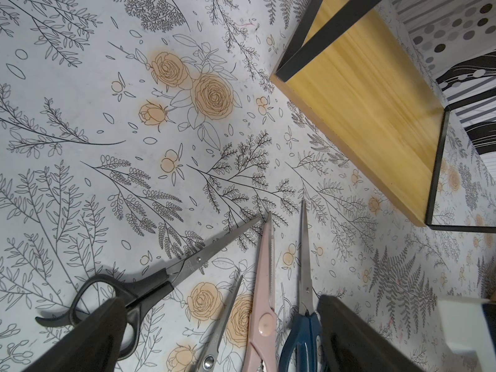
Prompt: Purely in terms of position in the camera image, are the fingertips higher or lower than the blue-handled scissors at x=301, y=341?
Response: higher

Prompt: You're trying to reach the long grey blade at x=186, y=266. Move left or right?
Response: left

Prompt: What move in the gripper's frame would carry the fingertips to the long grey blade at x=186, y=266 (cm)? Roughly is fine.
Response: 2 cm left, 3 cm down, 5 cm forward

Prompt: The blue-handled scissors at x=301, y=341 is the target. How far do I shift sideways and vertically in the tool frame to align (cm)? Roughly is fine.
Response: 7 cm right, 11 cm down

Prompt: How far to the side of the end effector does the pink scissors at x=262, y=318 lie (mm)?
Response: 38 mm right

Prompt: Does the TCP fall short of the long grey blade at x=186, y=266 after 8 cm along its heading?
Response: no

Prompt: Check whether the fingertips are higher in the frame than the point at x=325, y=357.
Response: yes

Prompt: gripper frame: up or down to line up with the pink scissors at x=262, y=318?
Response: down

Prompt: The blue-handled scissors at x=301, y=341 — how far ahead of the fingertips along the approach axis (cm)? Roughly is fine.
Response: around 5 cm

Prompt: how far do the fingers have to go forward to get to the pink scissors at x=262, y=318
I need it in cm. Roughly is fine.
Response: around 5 cm

